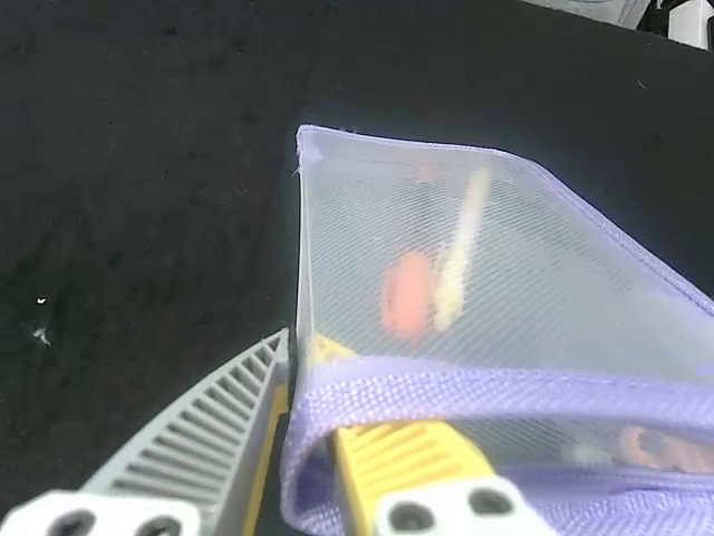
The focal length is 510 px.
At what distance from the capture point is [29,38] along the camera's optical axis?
1.007 ft

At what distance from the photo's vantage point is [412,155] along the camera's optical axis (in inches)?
11.36

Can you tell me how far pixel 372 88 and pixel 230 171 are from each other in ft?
0.322

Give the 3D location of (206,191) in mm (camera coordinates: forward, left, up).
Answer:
(279, 76, 39)

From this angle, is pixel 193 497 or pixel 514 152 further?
pixel 514 152

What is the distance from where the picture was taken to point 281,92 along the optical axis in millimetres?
300

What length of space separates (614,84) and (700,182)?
0.254ft

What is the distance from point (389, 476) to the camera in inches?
3.27

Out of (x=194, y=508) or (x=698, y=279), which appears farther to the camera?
(x=698, y=279)

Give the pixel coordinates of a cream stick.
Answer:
[460,251]

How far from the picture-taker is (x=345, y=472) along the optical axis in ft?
0.288

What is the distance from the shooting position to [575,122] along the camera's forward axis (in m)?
0.304

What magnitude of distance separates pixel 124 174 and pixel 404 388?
236mm

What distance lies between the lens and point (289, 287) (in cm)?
26.6

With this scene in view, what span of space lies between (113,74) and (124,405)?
0.190 m

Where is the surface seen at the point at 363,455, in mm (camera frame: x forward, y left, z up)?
(88, -3, -33)

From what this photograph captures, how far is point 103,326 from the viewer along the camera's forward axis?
25.4 centimetres
